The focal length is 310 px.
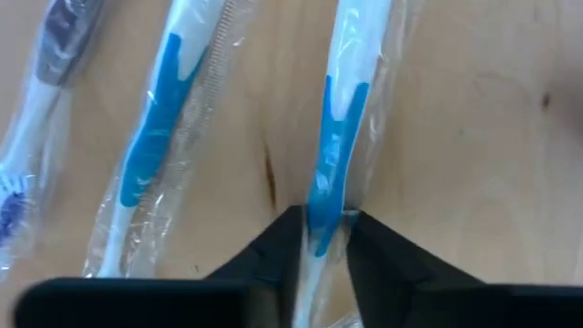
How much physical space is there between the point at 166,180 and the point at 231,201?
0.069 ft

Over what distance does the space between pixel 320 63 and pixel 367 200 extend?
1.65 inches

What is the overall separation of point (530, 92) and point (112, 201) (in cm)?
12.3

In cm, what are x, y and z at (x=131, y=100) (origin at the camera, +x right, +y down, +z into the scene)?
(-4.6, -1.8, 8.8)

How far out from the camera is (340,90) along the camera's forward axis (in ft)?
0.263

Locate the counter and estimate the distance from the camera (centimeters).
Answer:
(480, 134), 8.5 centimeters

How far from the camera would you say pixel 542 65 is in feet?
0.256

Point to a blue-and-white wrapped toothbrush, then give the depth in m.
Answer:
(340, 125), 0.081 m

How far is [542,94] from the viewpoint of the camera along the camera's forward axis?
8.0cm

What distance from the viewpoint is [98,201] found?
0.096 meters

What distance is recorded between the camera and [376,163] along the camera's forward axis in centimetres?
8.8

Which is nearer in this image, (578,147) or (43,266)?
(578,147)

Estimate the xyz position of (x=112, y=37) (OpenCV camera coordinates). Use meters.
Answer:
(-0.049, -0.034, 0.083)

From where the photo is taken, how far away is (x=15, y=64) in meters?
0.093

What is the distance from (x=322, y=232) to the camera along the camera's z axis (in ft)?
0.298

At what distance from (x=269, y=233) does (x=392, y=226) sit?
1.63 inches

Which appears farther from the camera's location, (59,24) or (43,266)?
(43,266)

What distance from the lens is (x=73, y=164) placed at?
9.4cm
